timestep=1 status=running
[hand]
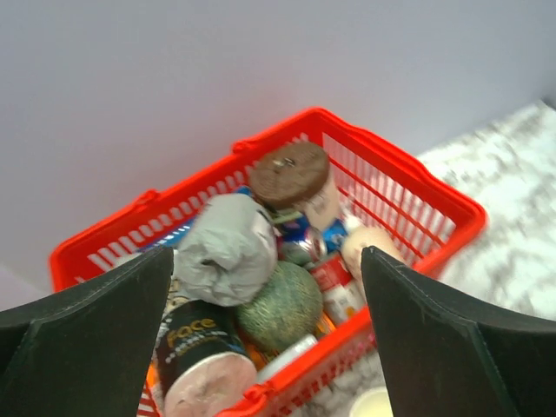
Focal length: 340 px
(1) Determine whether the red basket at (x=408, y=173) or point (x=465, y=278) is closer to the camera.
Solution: red basket at (x=408, y=173)
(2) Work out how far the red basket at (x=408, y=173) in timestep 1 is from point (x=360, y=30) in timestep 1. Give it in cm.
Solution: 24.9
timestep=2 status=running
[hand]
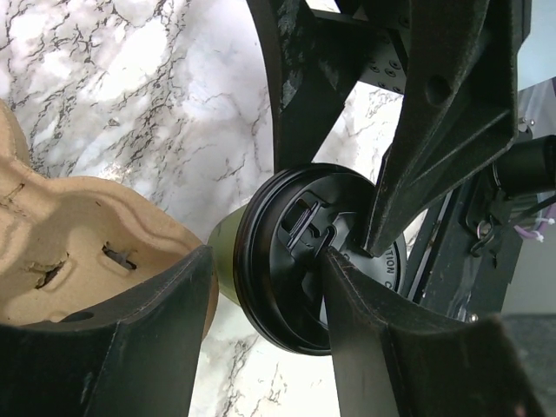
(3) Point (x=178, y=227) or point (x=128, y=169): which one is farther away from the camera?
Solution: point (x=128, y=169)
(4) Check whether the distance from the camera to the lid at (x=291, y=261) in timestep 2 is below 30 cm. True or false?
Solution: true
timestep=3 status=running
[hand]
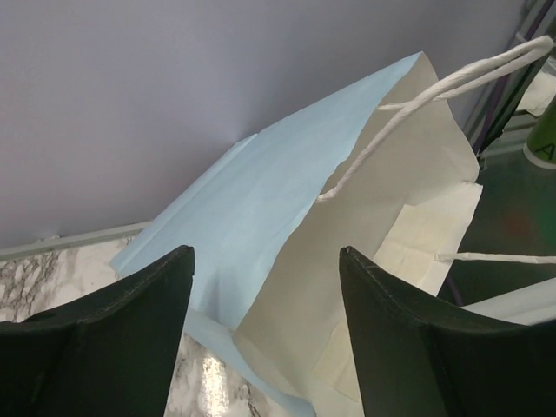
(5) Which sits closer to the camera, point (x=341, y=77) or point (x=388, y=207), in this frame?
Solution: point (x=388, y=207)
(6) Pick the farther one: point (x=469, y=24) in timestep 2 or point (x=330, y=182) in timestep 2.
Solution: point (x=330, y=182) in timestep 2
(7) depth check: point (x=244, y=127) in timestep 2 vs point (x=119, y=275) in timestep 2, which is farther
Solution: point (x=244, y=127) in timestep 2
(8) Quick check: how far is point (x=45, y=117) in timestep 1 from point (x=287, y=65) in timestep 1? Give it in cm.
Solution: 33.2
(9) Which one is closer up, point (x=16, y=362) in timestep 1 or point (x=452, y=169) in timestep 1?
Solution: point (x=16, y=362) in timestep 1
